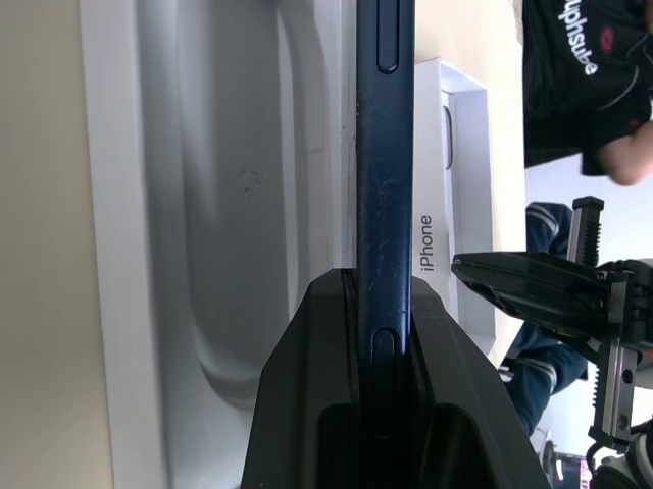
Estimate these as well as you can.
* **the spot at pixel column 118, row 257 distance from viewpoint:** 0.091 metres
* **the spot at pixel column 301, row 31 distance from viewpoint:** 0.130 metres
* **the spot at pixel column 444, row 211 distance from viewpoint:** 0.208 metres
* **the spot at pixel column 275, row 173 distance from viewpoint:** 0.130 metres
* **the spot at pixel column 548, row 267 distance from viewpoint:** 0.180 metres
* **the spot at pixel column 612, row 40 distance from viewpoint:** 0.811 metres
